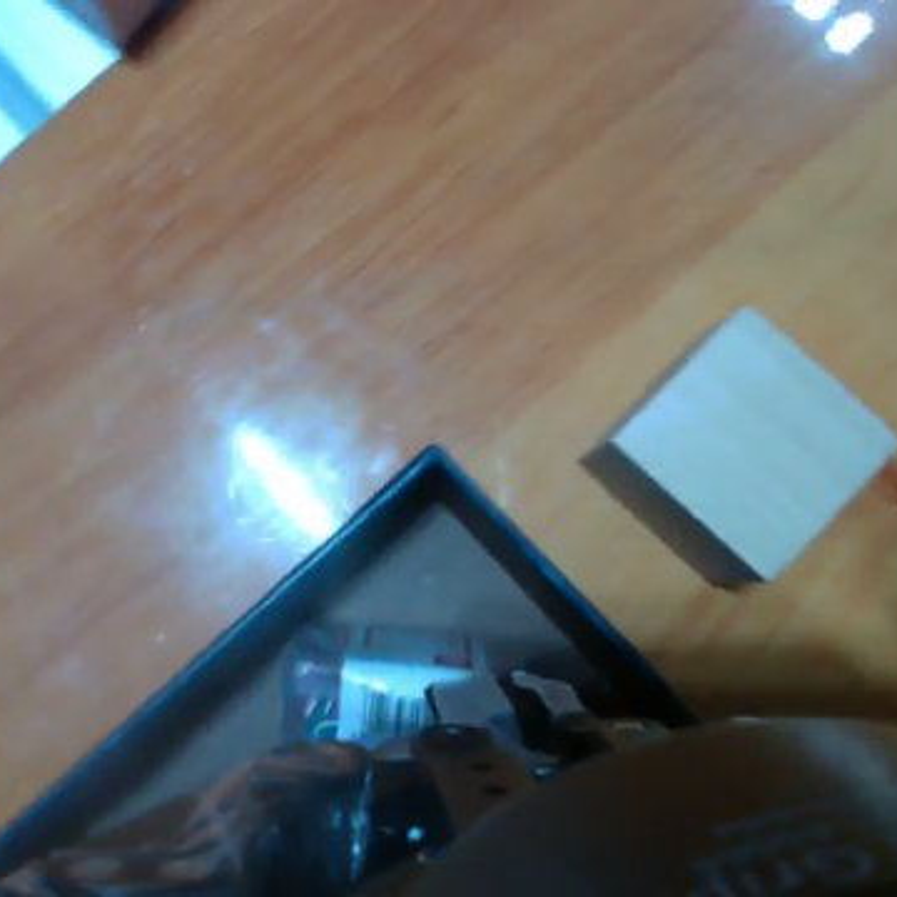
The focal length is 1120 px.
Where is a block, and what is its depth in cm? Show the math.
Location: (743, 452)
Edge pixels: (664, 376), (821, 529)
Size in the image = sqrt((821 - 664)^2 + (529 - 376)^2) = 219 px
Physical size: about 5.2 cm
Depth = focal length * physical size / size in the image = 1120 * 5.2 / 219 = 26.6 cm
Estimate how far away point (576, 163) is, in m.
0.339
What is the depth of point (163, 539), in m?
0.335
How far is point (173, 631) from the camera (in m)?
0.332
